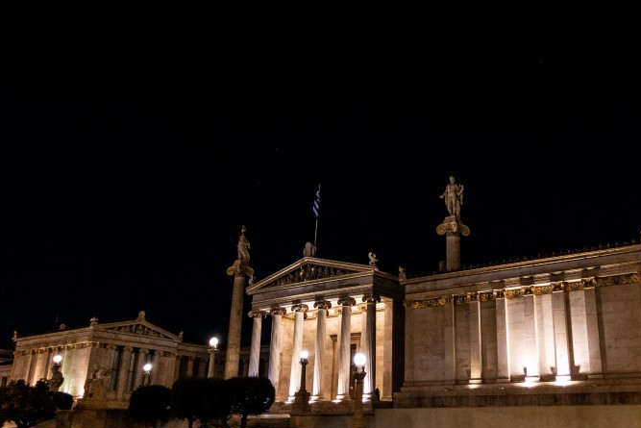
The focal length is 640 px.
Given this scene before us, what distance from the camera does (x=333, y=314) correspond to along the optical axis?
45.8m

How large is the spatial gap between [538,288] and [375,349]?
1132cm

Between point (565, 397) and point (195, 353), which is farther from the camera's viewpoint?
point (195, 353)

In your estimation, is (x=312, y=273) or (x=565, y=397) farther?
(x=312, y=273)

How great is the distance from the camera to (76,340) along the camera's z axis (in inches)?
2689

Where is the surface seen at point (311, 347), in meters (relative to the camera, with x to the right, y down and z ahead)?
(-0.61, 10.26, 48.77)

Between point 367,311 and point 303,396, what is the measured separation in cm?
673

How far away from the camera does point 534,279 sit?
35756 mm

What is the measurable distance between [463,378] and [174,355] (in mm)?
42387

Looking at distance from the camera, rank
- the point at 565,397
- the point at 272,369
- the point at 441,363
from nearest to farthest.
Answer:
the point at 565,397 → the point at 441,363 → the point at 272,369

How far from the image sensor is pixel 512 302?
121 ft

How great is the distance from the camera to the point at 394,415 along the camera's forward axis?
3565 cm

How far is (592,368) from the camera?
32.5 meters

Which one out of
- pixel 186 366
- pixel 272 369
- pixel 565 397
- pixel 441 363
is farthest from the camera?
pixel 186 366

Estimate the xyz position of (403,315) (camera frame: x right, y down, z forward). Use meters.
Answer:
(5.67, 7.01, 43.07)

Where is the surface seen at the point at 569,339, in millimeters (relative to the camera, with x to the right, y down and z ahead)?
(13669, 6955, 33804)

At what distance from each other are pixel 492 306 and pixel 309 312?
15.2m

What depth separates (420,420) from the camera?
34.5 meters

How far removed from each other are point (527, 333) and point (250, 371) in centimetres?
2019

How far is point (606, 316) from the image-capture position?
1286 inches

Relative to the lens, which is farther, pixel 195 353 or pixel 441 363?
pixel 195 353

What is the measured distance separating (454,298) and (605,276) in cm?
946

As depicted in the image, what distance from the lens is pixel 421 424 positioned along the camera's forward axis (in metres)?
34.4
